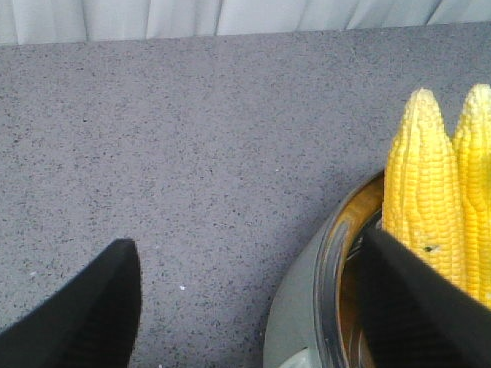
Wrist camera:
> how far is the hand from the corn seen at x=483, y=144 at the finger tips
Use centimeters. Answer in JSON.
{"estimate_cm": 21.6}
